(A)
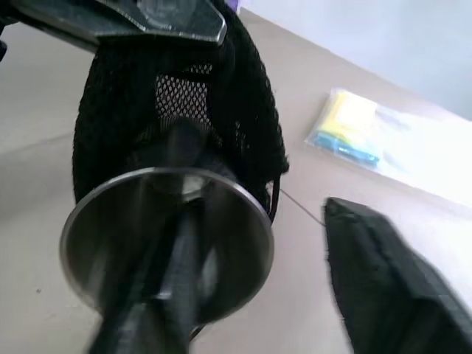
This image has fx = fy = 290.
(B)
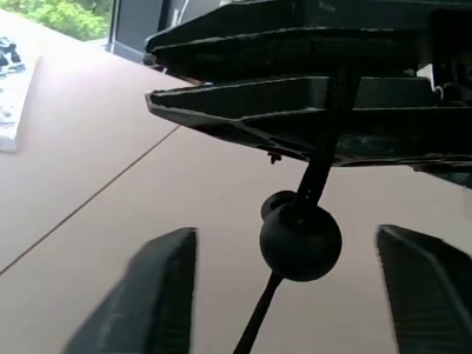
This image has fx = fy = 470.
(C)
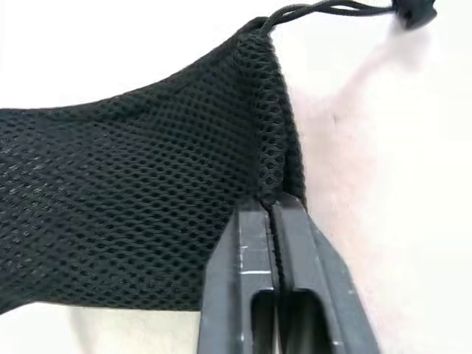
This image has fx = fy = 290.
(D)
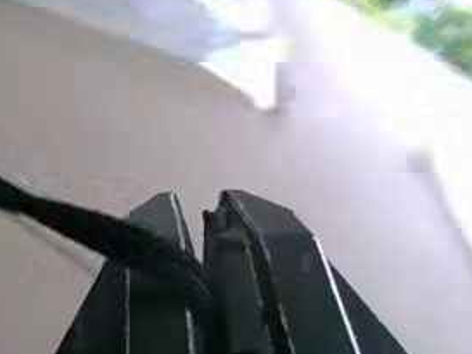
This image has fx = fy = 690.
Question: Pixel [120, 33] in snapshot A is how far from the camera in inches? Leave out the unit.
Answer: 2.6

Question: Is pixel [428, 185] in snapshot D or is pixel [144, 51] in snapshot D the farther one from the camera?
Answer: pixel [428, 185] in snapshot D

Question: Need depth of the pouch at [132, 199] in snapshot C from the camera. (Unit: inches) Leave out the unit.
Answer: 4.2

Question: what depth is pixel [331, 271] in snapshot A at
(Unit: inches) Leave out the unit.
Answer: 3.6

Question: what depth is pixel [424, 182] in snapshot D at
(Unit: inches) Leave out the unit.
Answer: 15.3

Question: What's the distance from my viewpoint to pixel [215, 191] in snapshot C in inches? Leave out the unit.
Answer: 4.0

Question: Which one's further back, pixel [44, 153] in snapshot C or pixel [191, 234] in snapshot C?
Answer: pixel [44, 153] in snapshot C

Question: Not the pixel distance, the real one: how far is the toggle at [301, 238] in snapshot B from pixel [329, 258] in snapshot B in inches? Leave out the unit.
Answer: 0.5

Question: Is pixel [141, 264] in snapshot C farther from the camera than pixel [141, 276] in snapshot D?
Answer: Yes.

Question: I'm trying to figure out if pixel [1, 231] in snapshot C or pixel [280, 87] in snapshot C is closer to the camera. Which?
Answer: pixel [280, 87] in snapshot C

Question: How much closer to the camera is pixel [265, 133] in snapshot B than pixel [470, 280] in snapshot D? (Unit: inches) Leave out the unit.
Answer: 9.2

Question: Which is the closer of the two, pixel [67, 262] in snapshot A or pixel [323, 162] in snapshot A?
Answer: pixel [67, 262] in snapshot A

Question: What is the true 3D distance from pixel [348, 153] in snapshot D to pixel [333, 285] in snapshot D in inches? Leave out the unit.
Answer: 11.6

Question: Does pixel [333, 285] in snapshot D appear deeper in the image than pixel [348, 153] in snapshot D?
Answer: No.

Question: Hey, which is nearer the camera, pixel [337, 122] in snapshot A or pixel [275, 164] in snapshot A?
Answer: pixel [275, 164] in snapshot A

